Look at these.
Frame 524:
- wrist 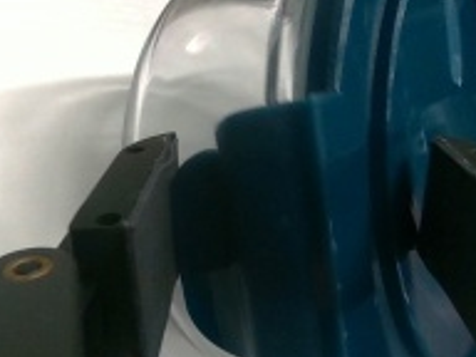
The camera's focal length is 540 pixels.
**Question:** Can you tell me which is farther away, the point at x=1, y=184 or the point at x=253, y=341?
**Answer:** The point at x=1, y=184

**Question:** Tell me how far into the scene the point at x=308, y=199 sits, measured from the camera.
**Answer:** 90 mm

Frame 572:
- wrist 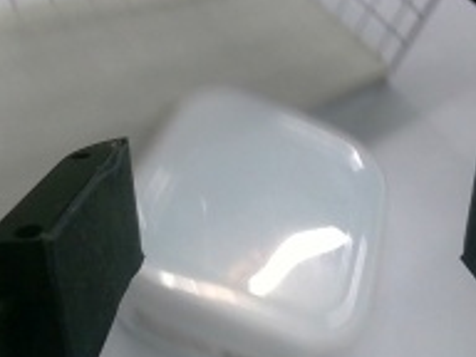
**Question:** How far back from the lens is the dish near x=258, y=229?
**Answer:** 223 mm

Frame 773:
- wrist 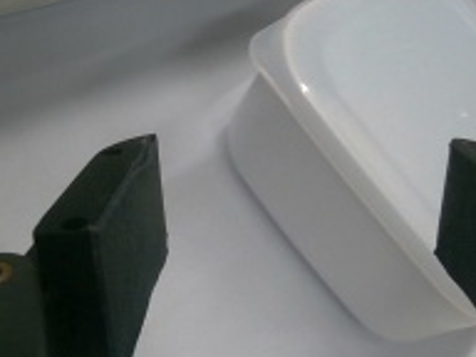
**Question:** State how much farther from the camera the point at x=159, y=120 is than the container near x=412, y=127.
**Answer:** 41 mm

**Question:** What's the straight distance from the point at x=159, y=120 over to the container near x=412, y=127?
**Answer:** 97 mm

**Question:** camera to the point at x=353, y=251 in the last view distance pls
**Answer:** 184 mm

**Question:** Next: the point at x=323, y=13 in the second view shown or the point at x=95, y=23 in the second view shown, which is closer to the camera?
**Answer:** The point at x=95, y=23 in the second view shown

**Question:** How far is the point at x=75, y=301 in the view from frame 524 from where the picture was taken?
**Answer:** 70 mm

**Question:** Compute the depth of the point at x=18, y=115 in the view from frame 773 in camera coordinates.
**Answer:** 192 mm

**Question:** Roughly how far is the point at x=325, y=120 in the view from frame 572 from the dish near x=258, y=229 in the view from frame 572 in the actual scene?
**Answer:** 178 mm

